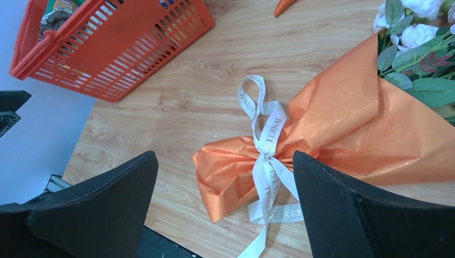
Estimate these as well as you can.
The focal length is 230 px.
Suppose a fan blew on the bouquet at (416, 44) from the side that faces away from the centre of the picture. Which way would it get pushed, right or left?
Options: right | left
left
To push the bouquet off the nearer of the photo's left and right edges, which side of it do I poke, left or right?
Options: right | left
left
